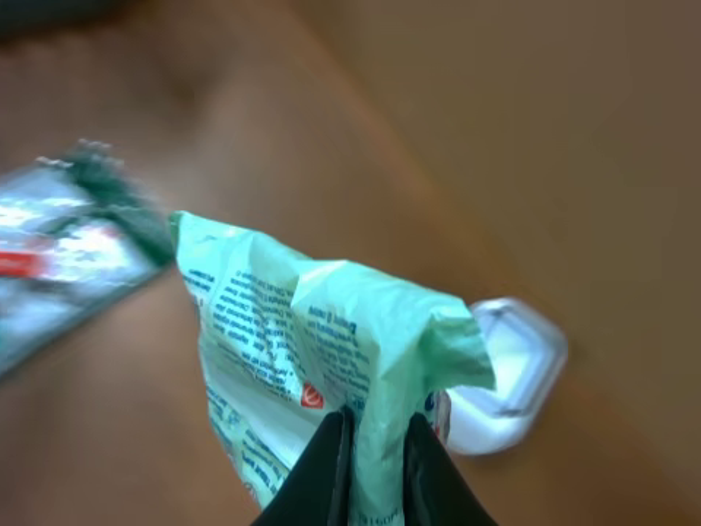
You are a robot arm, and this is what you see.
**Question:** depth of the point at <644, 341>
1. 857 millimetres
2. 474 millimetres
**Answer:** 2.

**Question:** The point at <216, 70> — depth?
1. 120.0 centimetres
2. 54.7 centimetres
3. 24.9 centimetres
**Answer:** 2.

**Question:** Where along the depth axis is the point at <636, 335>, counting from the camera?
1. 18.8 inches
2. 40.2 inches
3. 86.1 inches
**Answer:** 1.

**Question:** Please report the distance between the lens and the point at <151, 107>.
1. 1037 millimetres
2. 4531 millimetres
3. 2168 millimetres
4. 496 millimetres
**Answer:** 4.

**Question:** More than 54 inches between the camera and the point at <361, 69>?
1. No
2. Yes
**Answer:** 1.

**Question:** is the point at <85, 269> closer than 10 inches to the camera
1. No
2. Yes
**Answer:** 1.

